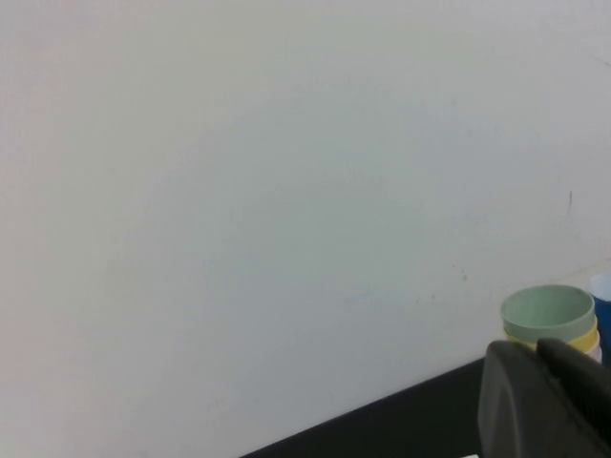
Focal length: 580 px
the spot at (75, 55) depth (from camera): 52.9 cm
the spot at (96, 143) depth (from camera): 55.3 cm
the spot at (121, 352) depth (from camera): 61.5 cm
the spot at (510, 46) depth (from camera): 62.4 cm
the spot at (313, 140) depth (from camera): 60.2 cm
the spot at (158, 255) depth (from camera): 59.6 cm
